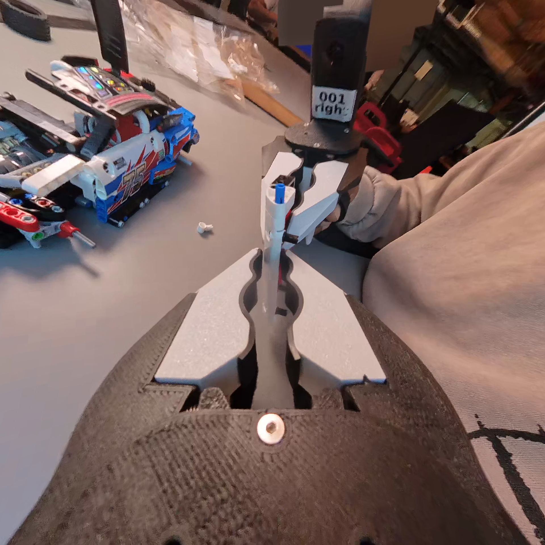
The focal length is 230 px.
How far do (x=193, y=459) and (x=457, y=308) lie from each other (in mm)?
247

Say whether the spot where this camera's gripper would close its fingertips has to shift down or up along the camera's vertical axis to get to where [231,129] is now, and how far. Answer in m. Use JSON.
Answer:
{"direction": "up", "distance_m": 0.249}

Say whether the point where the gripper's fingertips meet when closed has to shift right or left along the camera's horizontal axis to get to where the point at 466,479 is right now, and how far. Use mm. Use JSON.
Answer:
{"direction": "right", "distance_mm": 39}

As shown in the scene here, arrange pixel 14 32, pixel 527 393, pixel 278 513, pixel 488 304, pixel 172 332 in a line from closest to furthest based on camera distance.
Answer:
pixel 278 513, pixel 172 332, pixel 527 393, pixel 488 304, pixel 14 32

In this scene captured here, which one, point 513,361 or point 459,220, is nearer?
point 513,361

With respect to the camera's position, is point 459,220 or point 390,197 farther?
point 390,197

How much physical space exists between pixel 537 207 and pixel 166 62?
0.566 metres

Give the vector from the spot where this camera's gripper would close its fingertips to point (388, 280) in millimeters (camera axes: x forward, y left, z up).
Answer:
(143, -150, -25)

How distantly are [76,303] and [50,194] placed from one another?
0.079m

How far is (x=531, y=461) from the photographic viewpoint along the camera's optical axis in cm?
13.2

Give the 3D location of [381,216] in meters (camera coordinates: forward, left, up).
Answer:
(0.331, -0.158, 0.081)

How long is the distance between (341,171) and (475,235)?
0.165m

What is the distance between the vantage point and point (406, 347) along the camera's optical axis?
0.241 ft

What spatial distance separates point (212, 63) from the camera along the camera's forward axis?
45.6cm

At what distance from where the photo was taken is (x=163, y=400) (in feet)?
0.194

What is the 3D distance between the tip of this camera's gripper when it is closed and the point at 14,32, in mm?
434

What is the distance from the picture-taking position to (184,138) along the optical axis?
24.3 cm

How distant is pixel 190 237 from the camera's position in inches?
8.83

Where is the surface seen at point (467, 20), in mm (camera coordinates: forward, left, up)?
(3999, -3408, 4406)

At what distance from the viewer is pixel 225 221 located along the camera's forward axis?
0.264 meters

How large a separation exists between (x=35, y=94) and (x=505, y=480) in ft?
1.636

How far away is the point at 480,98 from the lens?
448.3cm

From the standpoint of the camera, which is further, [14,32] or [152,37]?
[152,37]

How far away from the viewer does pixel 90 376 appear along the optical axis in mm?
128

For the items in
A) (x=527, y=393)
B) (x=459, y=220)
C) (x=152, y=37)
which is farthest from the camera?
(x=152, y=37)

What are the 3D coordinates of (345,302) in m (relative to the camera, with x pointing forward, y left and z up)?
(0.092, -0.029, -0.012)

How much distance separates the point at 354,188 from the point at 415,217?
16.0 cm
